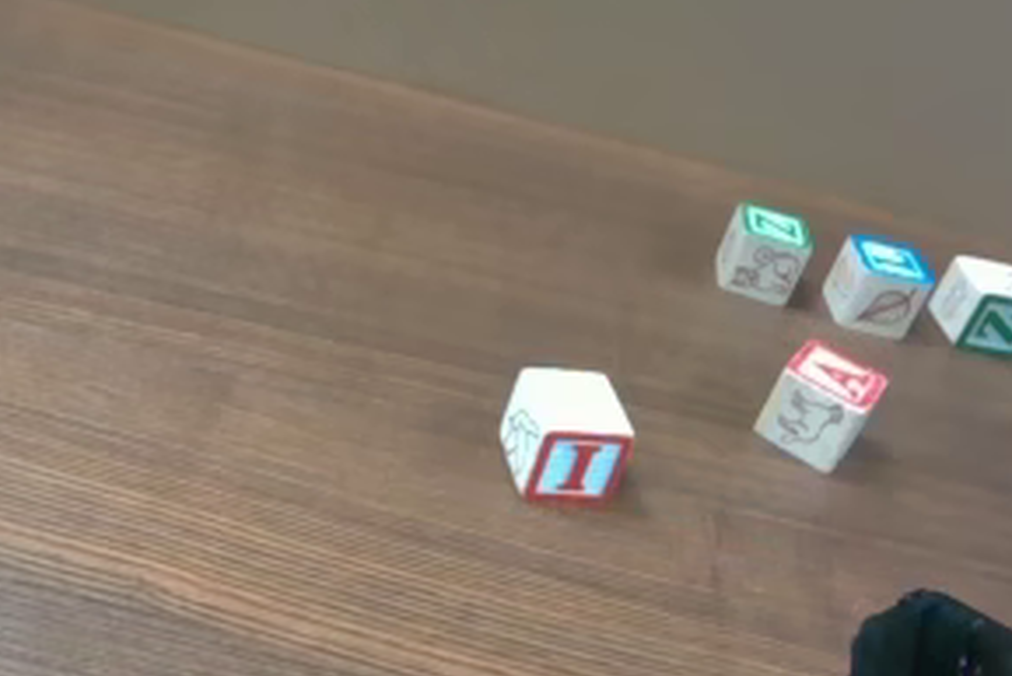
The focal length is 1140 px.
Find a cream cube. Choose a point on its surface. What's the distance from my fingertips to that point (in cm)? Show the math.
Where the fingertips would meet: pixel (326, 654), depth ≈ 9.5 cm
Cream cube: pixel (828, 394), depth ≈ 39.2 cm
Forward = object depth − fingertip depth = 39.2 − 9.5 = 29.7 cm
Right of the fingertips ≈ 17.0 cm
Down from the fingertips ≈ 1.5 cm
Straight-line distance = √(forward² + right² + down²) = √(29.7² + 17.0² + 1.5²) = 34.3 cm
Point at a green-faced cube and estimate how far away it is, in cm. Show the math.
Pixel: (989, 306)
Opposite edges: (965, 349), (1011, 266)
Apparent size = √((1011 − 965)² + (349 − 266)²) = 95 px
Actual size ≈ 4.2 cm
Depth = focal length × actual size ÷ apparent size = 1140 × 4.2 ÷ 95 = 50.4 cm
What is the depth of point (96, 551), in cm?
30.8
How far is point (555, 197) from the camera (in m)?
0.544
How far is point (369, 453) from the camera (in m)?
0.362
